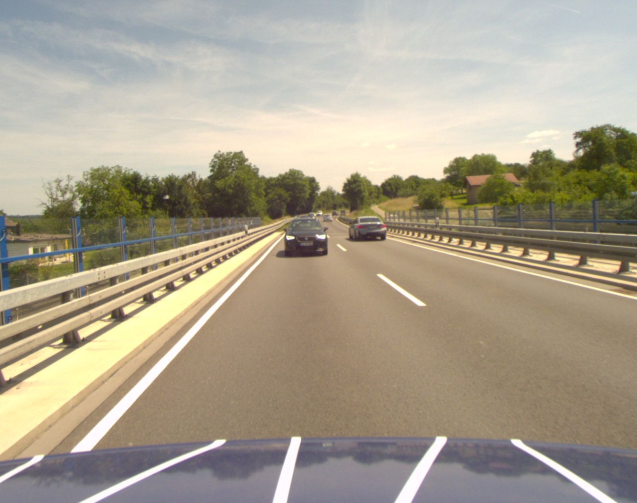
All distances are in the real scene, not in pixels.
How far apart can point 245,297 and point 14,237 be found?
58483mm

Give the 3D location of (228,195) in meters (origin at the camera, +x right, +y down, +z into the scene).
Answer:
(-13.50, -8.32, 62.44)

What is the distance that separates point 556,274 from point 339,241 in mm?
15831

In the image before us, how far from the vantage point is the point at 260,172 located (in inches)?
2632

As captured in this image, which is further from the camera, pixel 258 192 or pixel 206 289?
pixel 258 192

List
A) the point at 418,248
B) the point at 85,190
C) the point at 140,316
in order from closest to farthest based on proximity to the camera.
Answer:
the point at 140,316 < the point at 418,248 < the point at 85,190

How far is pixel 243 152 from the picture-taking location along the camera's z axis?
66088 millimetres

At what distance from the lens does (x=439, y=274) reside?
11.4 metres

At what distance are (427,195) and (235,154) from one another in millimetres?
34185

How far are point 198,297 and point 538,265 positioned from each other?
896 centimetres

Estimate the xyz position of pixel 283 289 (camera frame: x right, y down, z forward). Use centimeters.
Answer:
(-88, 88, 1022)

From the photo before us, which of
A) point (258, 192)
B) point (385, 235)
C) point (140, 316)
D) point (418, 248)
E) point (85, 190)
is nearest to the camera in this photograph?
point (140, 316)

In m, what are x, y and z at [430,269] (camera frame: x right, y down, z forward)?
(3.13, 0.50, 12.43)

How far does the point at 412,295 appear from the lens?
28.4 feet

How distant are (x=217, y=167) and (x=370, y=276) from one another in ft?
189

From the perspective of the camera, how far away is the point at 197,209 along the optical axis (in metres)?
52.1

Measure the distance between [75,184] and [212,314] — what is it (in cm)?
8289

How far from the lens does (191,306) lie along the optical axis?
26.3 ft

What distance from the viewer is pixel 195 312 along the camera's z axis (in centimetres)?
788

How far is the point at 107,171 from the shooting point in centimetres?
7453

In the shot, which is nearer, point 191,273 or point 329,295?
point 329,295

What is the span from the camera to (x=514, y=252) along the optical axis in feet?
48.8

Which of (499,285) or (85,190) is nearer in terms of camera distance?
(499,285)
